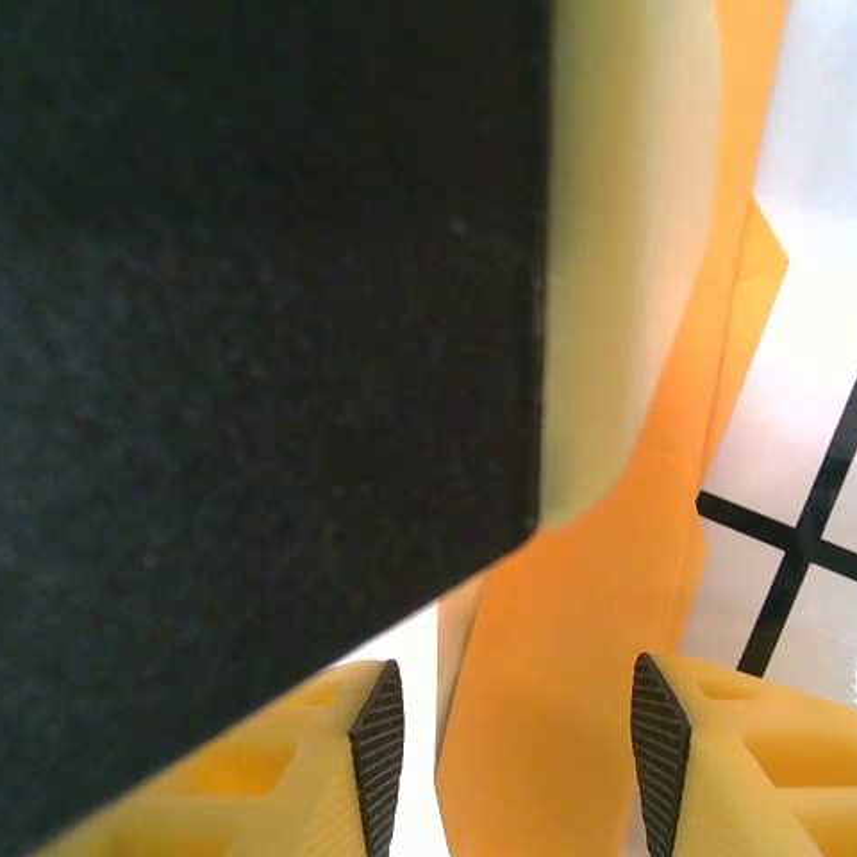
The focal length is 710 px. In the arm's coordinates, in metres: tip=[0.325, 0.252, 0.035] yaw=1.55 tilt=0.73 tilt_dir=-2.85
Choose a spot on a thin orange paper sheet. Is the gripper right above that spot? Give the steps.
Thin orange paper sheet: at (536, 768)
Going straight down, the gripper lands at: (554, 677)
Offset right in the image ≈ -0.004 m
Offset up in the image ≈ -0.014 m
Image right, in the arm's axes = (cos(yaw), sin(yaw)) = (cos(1.55), sin(1.55)) = (0.021, 1.000)
Image up, in the arm's axes = (-sin(yaw), cos(yaw)) = (-1.000, 0.021)
Move = offset right * image right + offset up * image up = -0.004 * (0.021, 1.000) + (-0.014) * (-1.000, 0.021) = (0.014, -0.004) m
Goal = tip + move = (0.325, 0.252) + (0.014, -0.004) = (0.339, 0.248) m
Distance to move = sqrt(0.014^2 + (-0.004)^2) = 0.015 m
Lined up (within 0.02 m)? 0.015 < 0.02, so yes
